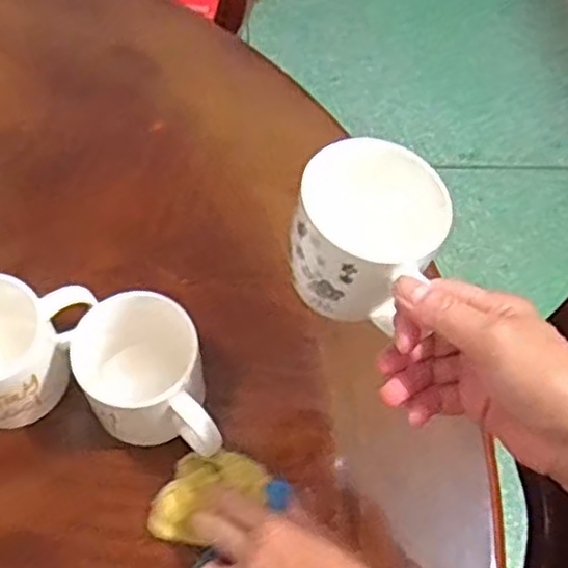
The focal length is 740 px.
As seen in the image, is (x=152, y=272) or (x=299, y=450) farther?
(x=152, y=272)

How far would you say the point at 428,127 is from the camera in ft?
6.341

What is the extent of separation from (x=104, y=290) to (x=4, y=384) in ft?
0.495

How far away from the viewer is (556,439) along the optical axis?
13.40 inches

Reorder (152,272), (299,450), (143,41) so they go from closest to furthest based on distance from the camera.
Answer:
(299,450), (152,272), (143,41)

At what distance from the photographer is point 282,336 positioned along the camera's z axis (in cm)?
63.9

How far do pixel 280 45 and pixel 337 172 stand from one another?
182.4 centimetres

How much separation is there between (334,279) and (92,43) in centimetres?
50.8

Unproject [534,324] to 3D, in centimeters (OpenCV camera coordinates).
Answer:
(12.0, 2.0, 35.4)

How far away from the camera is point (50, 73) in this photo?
0.772 m

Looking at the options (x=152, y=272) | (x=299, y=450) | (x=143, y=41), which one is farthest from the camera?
(x=143, y=41)

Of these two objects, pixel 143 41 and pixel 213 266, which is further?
pixel 143 41

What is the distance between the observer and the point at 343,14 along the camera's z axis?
222.3 centimetres

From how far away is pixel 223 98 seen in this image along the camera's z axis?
77.7cm

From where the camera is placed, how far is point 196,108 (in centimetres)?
76.3

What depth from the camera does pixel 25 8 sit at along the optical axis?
2.640ft

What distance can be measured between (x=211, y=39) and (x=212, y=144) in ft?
0.496

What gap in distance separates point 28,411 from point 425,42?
1.994 meters

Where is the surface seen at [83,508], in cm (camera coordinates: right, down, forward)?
(-15.5, 17.5, 56.5)

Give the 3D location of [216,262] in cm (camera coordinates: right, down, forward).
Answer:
(-6.3, -1.9, 69.6)

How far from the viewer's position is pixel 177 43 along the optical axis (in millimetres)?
802

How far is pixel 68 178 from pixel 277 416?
0.319 metres
